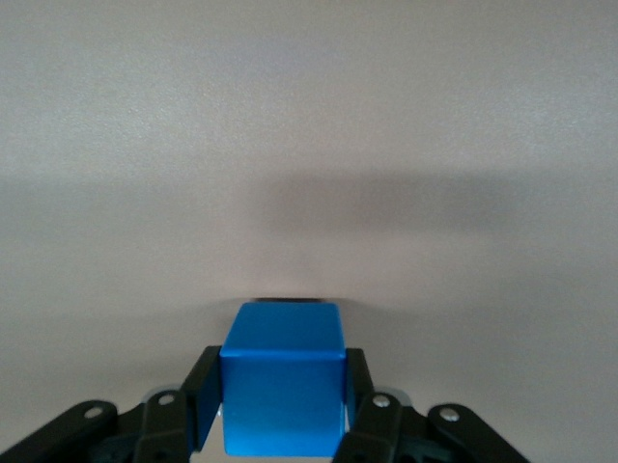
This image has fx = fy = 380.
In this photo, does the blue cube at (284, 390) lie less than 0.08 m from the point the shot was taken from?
no

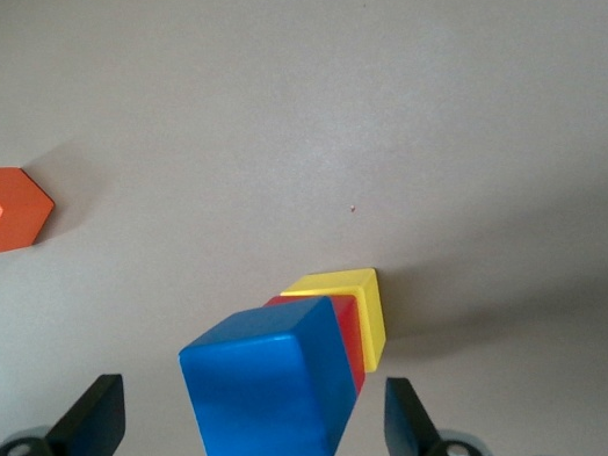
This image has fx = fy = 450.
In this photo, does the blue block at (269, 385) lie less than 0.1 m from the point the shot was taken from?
no

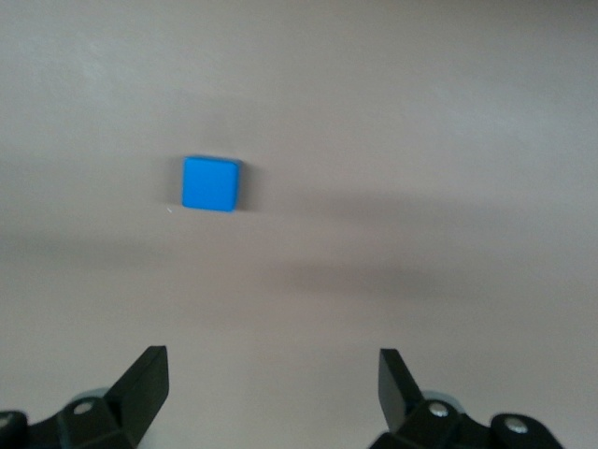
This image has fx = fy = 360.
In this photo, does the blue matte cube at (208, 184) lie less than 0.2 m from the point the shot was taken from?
no

